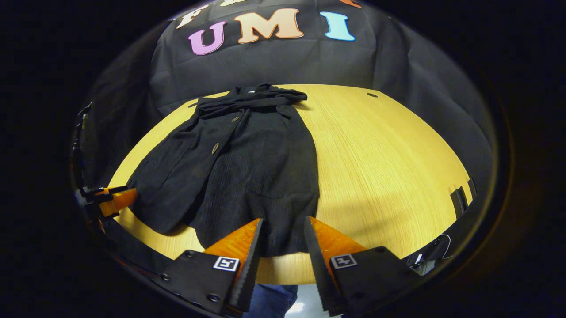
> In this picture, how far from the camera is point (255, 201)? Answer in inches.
around 6.6 inches
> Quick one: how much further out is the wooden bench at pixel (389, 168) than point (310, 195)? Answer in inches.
around 1.0 inches
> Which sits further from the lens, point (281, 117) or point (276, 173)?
point (281, 117)
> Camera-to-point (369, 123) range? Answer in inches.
around 11.8 inches
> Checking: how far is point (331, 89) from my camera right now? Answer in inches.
around 20.3 inches
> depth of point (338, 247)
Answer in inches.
around 3.3 inches
